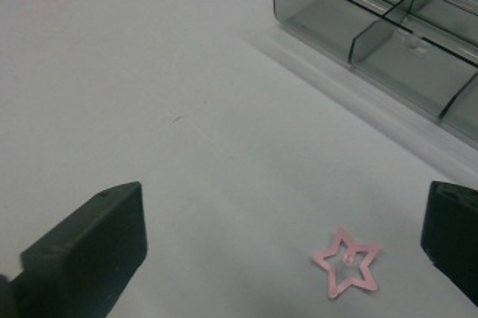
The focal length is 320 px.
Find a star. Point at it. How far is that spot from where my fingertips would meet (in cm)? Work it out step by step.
Where the fingertips would meet: at (280, 195), depth ≈ 11.2 cm
Star: at (366, 283), depth ≈ 13.7 cm
Forward = object depth - fingertip depth = 13.7 - 11.2 = 2.5 cm
Right of the fingertips ≈ 3.9 cm
Down from the fingertips ≈ 3.9 cm
Total distance = sqrt(forward^2 + right^2 + down^2) = sqrt(2.5^2 + 3.9^2 + 3.9^2) = 6.1 cm
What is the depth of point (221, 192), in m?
0.162
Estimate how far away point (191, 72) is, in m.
0.203
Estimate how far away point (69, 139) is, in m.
0.183
